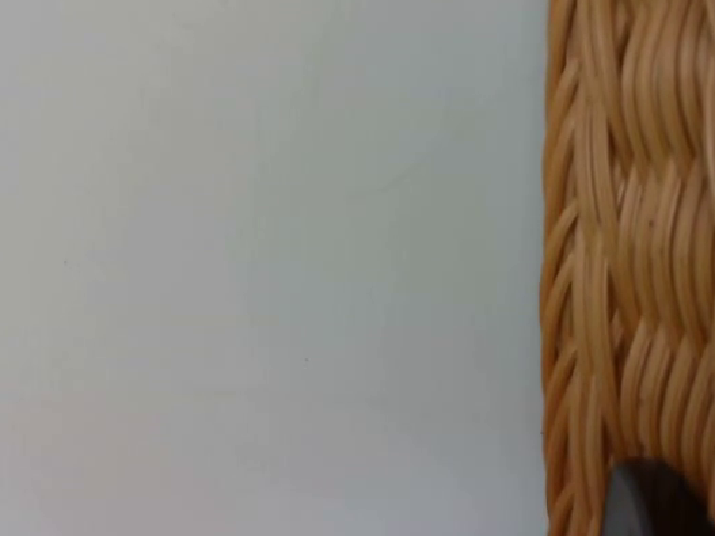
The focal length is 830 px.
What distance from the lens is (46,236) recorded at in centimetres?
21.5

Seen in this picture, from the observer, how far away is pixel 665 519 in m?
0.09

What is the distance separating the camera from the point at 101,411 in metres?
0.22

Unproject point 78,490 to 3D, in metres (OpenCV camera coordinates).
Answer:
(-0.072, 0.058, 0.220)

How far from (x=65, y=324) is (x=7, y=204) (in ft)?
0.11

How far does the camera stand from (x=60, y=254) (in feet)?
0.71

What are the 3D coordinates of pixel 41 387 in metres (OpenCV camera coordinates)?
(-0.080, 0.030, 0.216)

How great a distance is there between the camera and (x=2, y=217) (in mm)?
212

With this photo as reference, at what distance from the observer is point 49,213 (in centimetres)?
21.4

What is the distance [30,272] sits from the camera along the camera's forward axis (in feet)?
0.70

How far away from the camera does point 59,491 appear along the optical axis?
0.716 ft

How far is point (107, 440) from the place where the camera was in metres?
0.22

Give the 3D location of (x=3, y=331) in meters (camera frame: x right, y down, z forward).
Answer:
(-0.088, 0.016, 0.213)
